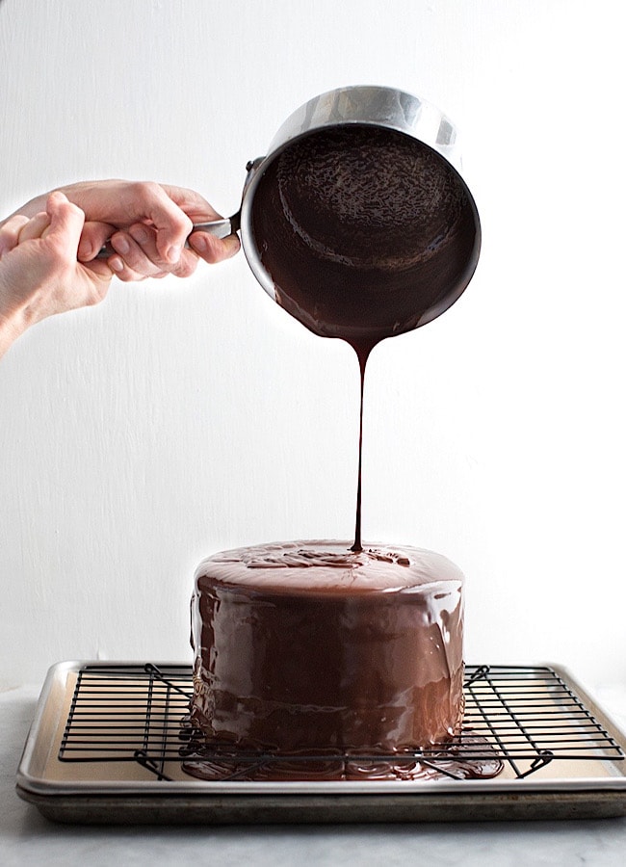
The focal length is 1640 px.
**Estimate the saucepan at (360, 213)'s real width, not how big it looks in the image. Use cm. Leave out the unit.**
15.9

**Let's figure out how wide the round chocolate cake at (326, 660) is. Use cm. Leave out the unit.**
17.0

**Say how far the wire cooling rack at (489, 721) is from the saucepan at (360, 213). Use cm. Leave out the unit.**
34.5

